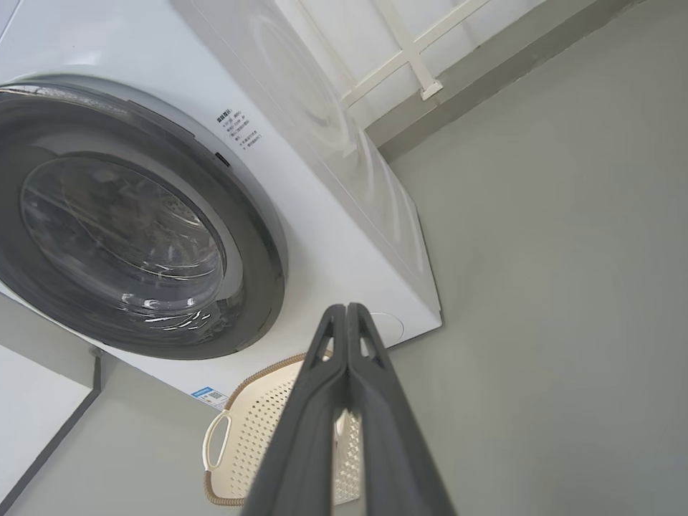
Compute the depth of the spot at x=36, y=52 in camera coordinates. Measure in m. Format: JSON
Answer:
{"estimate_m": 0.326}
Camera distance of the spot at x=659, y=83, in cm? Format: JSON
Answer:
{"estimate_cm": 66.0}
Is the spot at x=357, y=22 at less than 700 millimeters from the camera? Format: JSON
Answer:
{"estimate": false}
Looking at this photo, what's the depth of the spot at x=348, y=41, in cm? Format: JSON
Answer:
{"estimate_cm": 104.5}
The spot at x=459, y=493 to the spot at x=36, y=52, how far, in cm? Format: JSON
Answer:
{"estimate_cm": 67.1}
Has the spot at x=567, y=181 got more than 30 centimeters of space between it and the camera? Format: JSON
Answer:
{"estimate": true}
